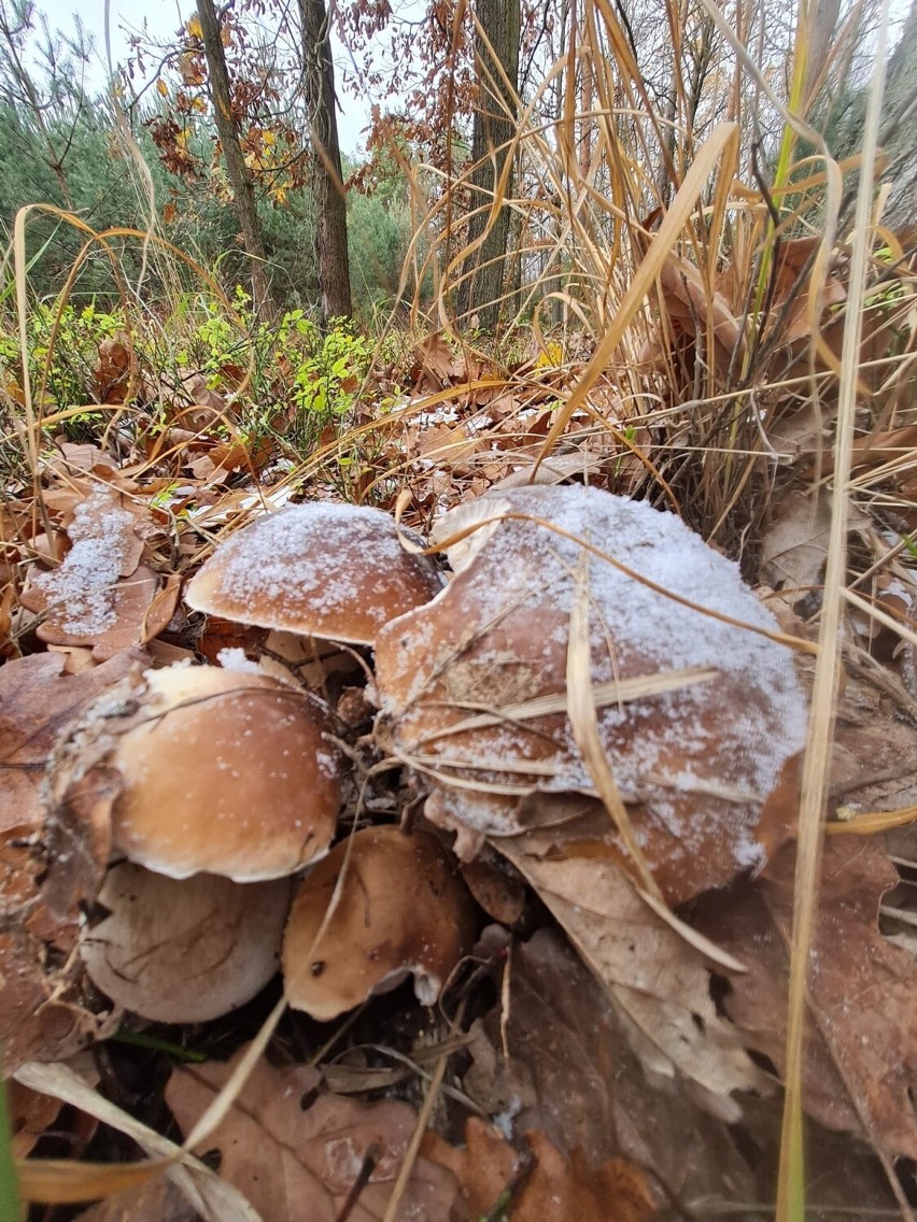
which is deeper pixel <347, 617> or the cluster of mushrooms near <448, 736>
pixel <347, 617>
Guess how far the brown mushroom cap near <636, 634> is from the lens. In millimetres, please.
246 millimetres
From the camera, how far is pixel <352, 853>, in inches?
10.4 inches
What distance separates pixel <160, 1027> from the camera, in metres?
0.263 metres
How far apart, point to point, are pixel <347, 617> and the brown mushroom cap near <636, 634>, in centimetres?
10.7 centimetres
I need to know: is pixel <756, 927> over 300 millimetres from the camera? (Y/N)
N
